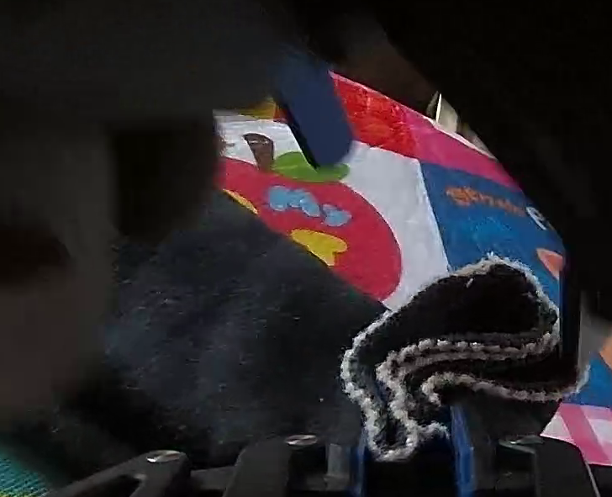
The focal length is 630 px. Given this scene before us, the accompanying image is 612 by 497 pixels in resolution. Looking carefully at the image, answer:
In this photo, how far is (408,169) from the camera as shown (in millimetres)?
372

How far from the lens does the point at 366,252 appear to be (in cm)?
29.3

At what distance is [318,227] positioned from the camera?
11.77 inches

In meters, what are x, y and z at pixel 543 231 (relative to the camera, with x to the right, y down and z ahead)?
(0.144, -0.011, 0.366)

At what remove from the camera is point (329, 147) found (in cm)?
19.7

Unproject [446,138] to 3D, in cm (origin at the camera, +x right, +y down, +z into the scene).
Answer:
(9.7, -7.7, 42.7)

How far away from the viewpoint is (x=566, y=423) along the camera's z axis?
0.741 feet

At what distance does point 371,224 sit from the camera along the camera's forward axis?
1.033 ft

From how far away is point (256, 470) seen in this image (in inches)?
3.39

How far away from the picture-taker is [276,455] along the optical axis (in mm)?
90

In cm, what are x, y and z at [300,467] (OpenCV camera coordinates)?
(-0.1, 3.3, 9.1)

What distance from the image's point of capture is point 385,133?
1.315 feet
